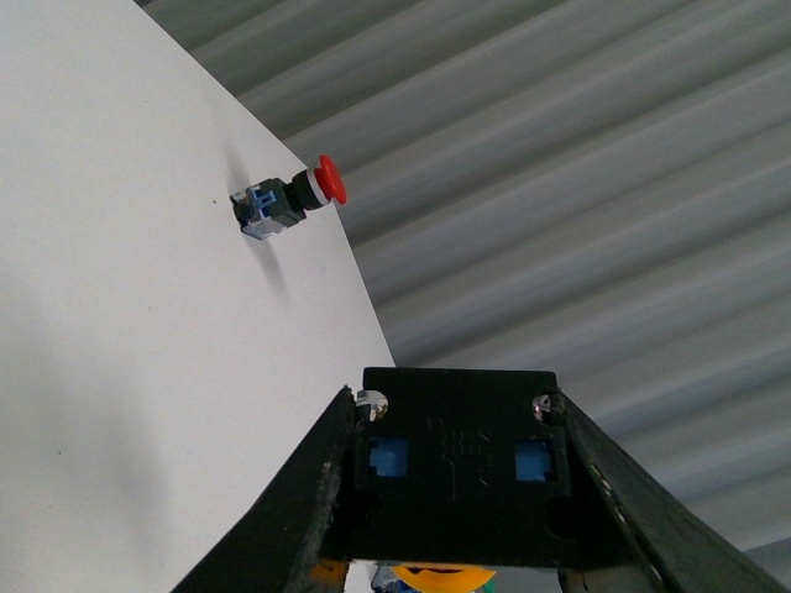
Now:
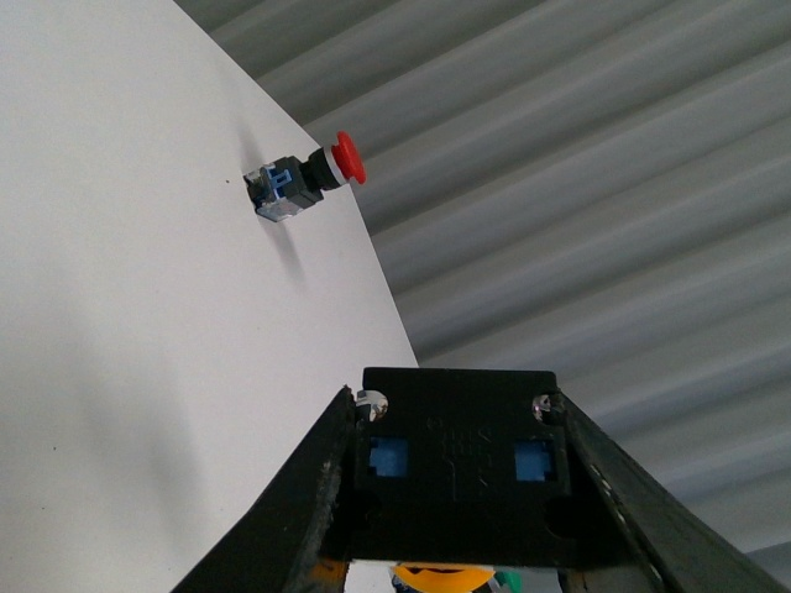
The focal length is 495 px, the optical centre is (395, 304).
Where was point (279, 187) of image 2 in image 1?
[264, 207]
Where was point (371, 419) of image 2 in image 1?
on the gripper
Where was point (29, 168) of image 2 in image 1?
[34, 197]
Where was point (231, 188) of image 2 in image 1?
[218, 208]
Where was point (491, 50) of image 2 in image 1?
[468, 70]
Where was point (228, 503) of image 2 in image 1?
[216, 505]
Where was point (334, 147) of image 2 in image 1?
[316, 170]
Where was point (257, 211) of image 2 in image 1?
[243, 230]
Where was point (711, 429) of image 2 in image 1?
[682, 435]
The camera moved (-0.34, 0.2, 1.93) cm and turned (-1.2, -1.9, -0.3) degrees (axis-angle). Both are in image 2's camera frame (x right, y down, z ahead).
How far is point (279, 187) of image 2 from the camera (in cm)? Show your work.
Match in image 1: (264, 207)
Lens distortion: small
Corrected for the turn = (264, 207) rotated by (1.2, 1.9, 0.3) degrees = (281, 196)
Shift in y = 196 − 187 = 9 px, too small to triangulate
Estimated depth ≈ 33.4 cm
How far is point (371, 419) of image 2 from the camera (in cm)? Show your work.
Match in image 1: it moves with the camera, so can't triangulate
Estimated depth ≈ 7.9 cm
